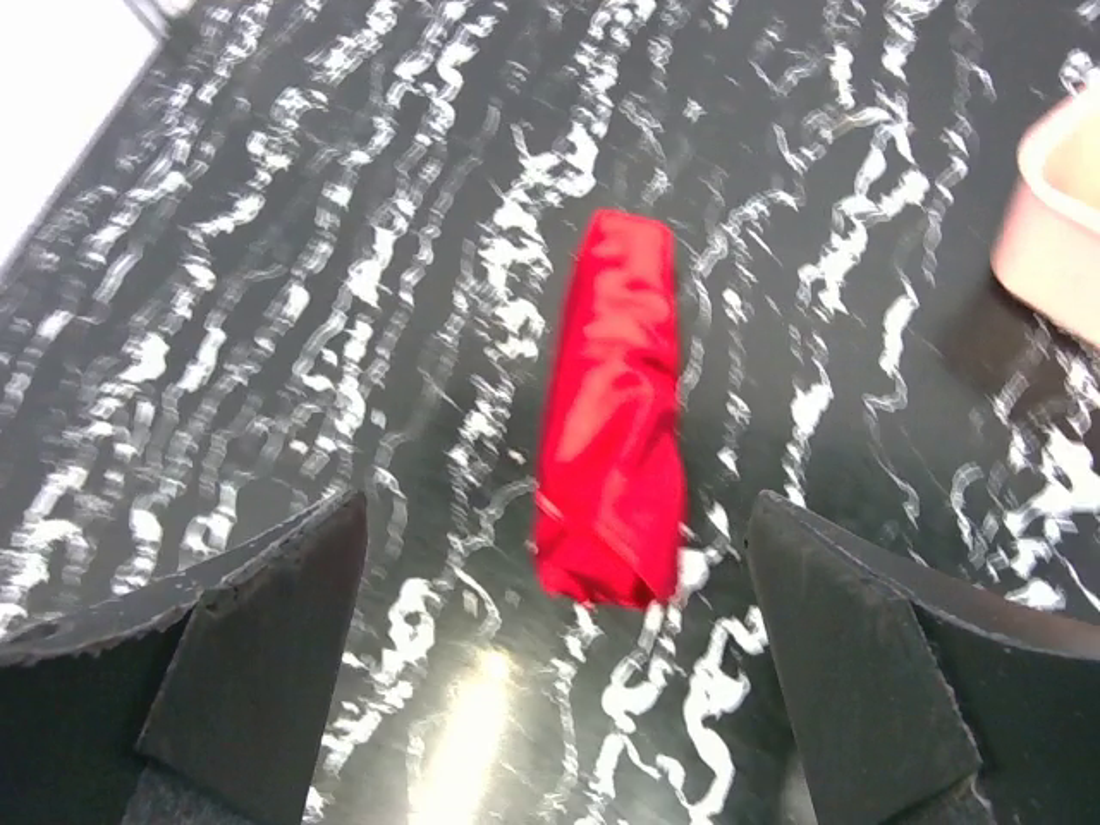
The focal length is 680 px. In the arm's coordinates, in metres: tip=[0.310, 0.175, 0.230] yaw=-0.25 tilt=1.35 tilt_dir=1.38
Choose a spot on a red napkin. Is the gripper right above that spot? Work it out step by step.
Red napkin: pixel (609, 499)
Going straight down, the gripper lands at: (670, 648)
Gap right in the image ≈ -0.018 m
Gap up in the image ≈ 0.061 m
Image right, in the arm's axes = (cos(yaw), sin(yaw)) = (cos(-0.25), sin(-0.25)) = (0.969, -0.247)
Image up, in the arm's axes = (-sin(yaw), cos(yaw)) = (0.247, 0.969)
Move = gap right * image right + gap up * image up = -0.018 * (0.969, -0.247) + 0.061 * (0.247, 0.969) = (-0.002, 0.064) m
New position = tip + move = (0.310, 0.175) + (-0.002, 0.064) = (0.308, 0.239) m
Distance to move = sqrt((-0.002)^2 + 0.064^2) = 0.064 m
Lined up (within 0.02 m)? 0.064 >= 0.02, so no
